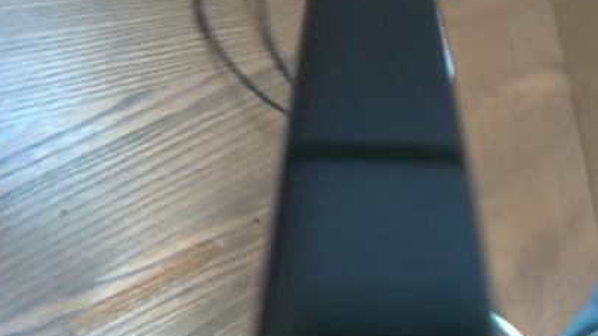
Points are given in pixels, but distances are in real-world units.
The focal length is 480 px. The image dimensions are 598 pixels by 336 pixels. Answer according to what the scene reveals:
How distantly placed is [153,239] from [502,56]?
0.585 meters

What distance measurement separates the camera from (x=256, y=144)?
43.8cm

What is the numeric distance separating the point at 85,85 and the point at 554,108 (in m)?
0.760

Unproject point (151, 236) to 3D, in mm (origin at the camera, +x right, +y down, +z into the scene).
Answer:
(-113, 52, 375)

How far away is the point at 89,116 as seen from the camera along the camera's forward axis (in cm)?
35.2

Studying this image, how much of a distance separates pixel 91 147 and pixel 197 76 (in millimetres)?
104

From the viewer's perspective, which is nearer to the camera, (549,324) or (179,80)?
(179,80)

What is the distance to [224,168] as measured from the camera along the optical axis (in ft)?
1.366

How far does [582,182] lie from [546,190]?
0.482 ft

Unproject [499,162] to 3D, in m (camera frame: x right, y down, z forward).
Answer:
(0.295, -0.009, 0.692)

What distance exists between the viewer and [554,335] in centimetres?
77.3

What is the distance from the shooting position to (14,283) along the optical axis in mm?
319

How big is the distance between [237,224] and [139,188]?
0.091 m

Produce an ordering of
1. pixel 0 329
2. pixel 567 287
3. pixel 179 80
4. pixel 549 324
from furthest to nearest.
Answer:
1. pixel 567 287
2. pixel 549 324
3. pixel 179 80
4. pixel 0 329

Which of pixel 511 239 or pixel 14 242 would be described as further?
pixel 511 239

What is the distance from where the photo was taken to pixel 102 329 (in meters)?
0.350

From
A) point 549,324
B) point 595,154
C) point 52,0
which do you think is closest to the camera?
point 52,0

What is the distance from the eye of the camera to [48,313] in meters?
0.329

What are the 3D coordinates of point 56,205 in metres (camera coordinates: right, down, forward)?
(-0.166, 0.025, 0.336)

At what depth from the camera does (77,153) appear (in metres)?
0.346

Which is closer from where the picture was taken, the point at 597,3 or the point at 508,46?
the point at 508,46

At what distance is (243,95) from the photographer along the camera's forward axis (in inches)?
17.00

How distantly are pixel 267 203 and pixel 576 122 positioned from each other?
704 mm
